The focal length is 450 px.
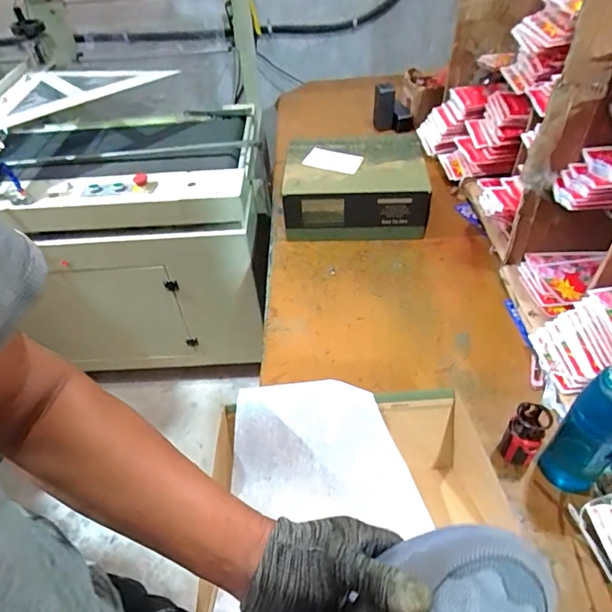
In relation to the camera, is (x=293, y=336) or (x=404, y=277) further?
(x=404, y=277)

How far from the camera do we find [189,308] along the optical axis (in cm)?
149.4

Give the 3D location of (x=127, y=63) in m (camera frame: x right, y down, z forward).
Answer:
(-0.886, -1.204, 2.251)

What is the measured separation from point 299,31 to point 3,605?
247.7 centimetres

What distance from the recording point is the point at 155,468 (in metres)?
0.37

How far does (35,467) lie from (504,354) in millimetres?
725

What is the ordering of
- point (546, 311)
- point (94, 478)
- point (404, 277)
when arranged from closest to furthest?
point (94, 478) → point (546, 311) → point (404, 277)

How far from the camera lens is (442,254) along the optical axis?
3.345 feet

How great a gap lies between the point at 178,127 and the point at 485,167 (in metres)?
1.10

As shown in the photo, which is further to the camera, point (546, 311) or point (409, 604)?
point (546, 311)

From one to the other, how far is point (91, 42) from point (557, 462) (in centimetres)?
243.8

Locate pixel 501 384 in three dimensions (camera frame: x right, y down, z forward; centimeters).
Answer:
(33.0, 13.2, 76.7)

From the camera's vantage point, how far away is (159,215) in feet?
4.21

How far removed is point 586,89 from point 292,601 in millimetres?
786

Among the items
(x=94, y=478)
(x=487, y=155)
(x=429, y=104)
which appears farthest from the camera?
(x=429, y=104)

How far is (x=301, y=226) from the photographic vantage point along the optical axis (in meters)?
1.08

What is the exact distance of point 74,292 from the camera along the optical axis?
4.815ft

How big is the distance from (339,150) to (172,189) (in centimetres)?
47.7

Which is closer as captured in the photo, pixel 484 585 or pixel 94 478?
pixel 484 585

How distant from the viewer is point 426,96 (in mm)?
1387

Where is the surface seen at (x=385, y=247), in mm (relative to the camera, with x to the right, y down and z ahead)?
(182, -135, 1047)

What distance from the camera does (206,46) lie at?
2.02m

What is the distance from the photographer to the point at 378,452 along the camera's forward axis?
61.2 centimetres
